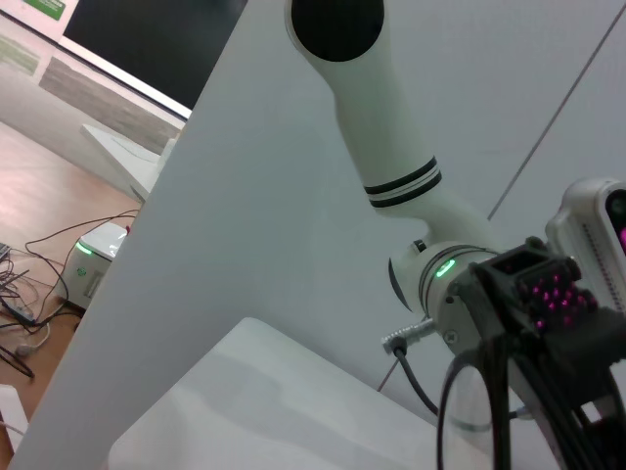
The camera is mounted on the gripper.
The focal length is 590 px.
1. distance from camera to the spot at 142,301 in centimetres? Reply in plain English.
Looks like 65.4 centimeters.
2. Which is closer to the camera if you compare the spot at 185,47 and the spot at 494,188? Reply in plain English.
Going with the spot at 494,188.
3. Between the spot at 298,107 and the spot at 268,279, how far is it in centimetres? Reply in plain English.
That's roughly 18.8 centimeters.
4. how far away is the spot at 479,56 from the camera in this shot
Use centimetres. Reply in plain English.
Depth: 59.7 centimeters.
